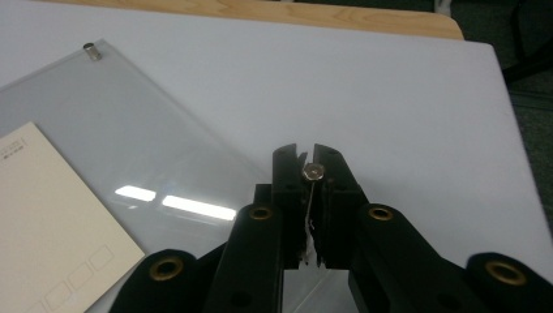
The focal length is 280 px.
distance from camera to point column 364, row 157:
16 cm.
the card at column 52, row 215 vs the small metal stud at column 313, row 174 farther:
The card.
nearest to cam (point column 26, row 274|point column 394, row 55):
Point column 26, row 274.
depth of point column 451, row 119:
18 cm.
